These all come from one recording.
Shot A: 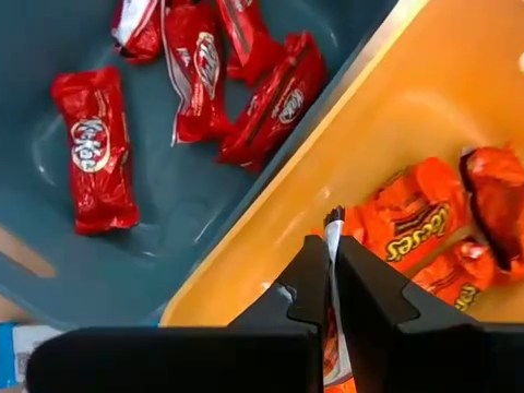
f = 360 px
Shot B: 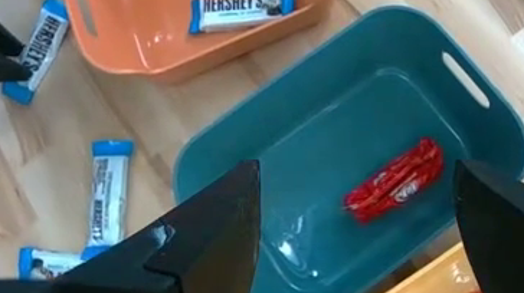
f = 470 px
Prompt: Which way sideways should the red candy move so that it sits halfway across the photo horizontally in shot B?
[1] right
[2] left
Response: [2] left

